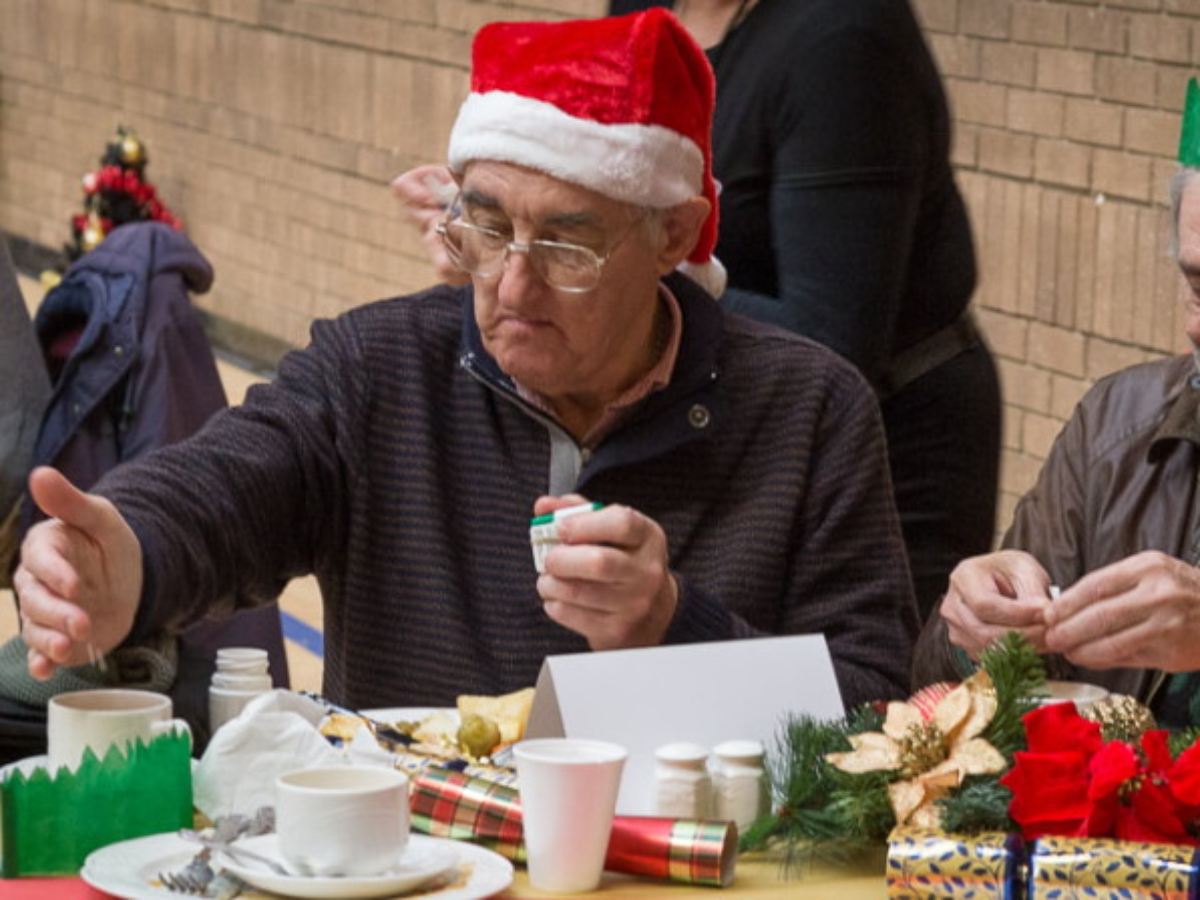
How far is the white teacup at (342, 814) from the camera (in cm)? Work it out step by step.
Edge pixels: (274, 823), (410, 823)
Actual size ≈ 11.2 cm
Apparent size = 410 − 274 = 136 px
Focal length ≈ 4570 px
Distance from the camera = focal length × actual size ÷ apparent size = 4570 × 11.2 ÷ 136 = 376.4 cm
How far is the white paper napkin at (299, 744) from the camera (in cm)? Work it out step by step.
Edge pixels: (193, 799), (375, 738)
Actual size ≈ 17.8 cm
Apparent size = √((375 − 193)² + (799 − 738)²) = 192 px
Distance from the camera = focal length × actual size ÷ apparent size = 4570 × 17.8 ÷ 192 = 423.7 cm
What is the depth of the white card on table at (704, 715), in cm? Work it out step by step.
Edge pixels: (526, 737), (845, 711)
Actual size ≈ 31.3 cm
Apparent size = √((845 − 526)² + (737 − 711)²) = 320 px
Distance from the camera = focal length × actual size ÷ apparent size = 4570 × 31.3 ÷ 320 = 447.0 cm
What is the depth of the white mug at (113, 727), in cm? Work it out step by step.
Edge pixels: (46, 742), (171, 700)
Actual size ≈ 12.0 cm
Apparent size = √((171 − 46)² + (742 − 700)²) = 132 px
Distance from the camera = focal length × actual size ÷ apparent size = 4570 × 12.0 ÷ 132 = 415.5 cm
